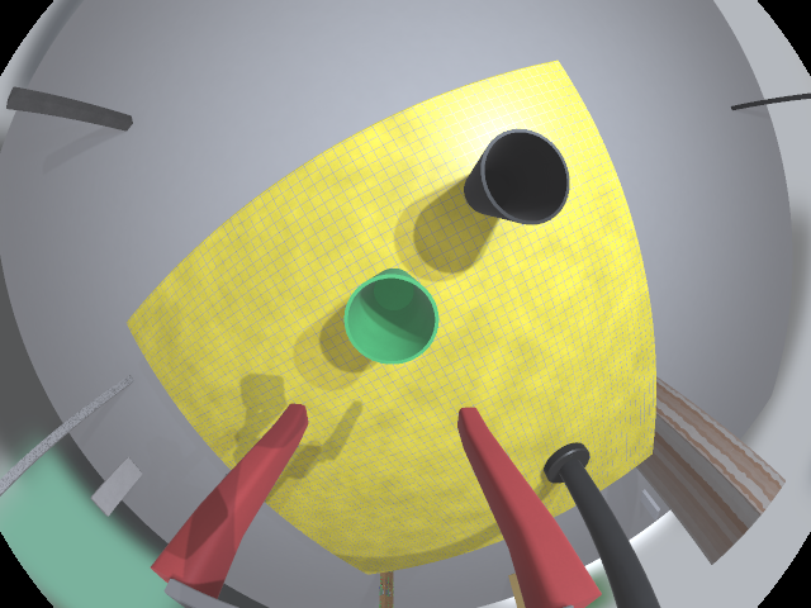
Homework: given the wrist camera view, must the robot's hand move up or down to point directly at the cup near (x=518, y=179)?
Looks like up.
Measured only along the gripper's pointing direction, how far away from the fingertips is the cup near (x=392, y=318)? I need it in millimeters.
Close to 174 millimetres.
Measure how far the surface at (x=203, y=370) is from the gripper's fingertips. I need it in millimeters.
It measures 365 millimetres.
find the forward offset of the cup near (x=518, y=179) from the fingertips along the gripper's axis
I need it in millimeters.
165 millimetres.
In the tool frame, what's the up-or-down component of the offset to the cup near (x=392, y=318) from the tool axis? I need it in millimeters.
Target offset 5 millimetres up.
